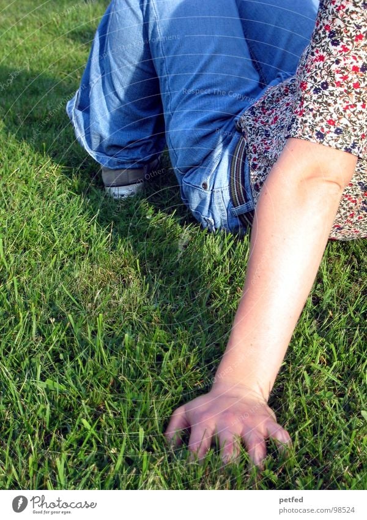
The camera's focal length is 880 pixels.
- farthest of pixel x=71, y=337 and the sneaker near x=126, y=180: the sneaker near x=126, y=180
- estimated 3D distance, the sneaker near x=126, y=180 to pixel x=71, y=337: 0.54 m
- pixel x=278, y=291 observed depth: 1.24 m
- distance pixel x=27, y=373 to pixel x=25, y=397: 0.05 m
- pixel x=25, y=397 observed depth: 1.36 m
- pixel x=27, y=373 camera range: 1.40 m
